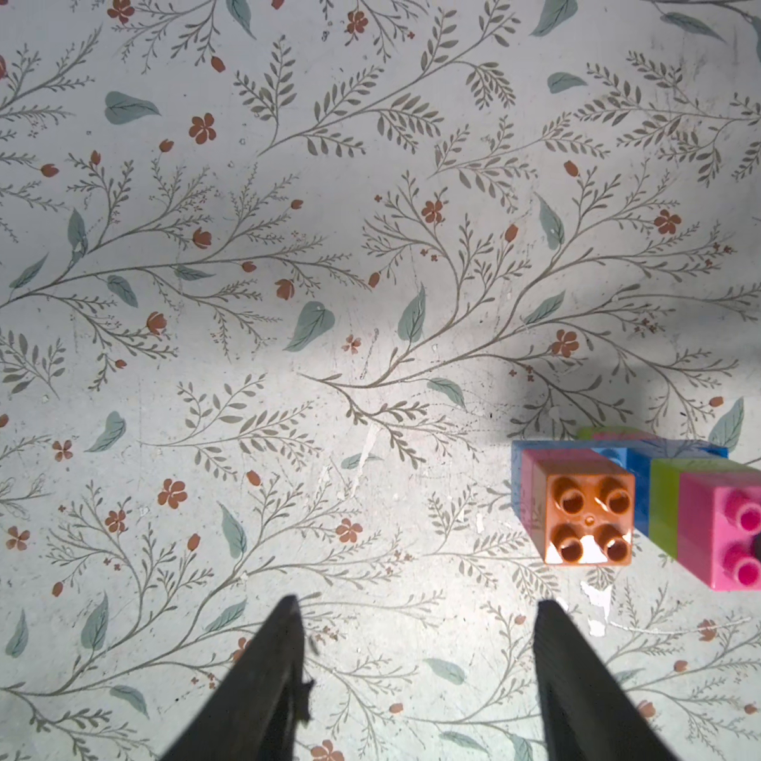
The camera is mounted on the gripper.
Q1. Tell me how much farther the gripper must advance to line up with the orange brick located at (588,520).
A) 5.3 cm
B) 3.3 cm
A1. A

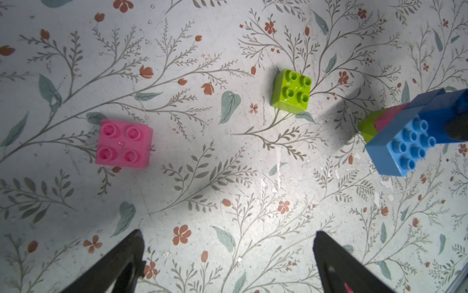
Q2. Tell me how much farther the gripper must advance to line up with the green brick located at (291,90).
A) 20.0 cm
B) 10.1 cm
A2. B

